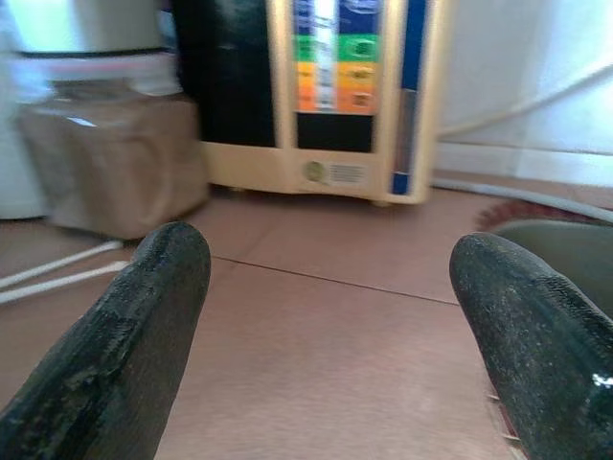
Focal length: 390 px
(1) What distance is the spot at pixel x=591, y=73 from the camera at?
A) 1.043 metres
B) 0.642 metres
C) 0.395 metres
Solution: C)
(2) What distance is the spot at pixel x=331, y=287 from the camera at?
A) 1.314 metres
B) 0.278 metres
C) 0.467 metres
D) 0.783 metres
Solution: B)
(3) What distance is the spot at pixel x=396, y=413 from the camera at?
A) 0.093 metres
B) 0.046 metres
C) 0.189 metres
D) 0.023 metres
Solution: C)
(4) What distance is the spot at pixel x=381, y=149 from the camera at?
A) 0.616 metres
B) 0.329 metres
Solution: B)
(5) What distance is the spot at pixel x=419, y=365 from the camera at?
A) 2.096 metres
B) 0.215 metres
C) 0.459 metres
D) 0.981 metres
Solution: B)
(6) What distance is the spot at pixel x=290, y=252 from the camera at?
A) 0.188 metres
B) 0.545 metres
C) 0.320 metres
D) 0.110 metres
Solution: C)
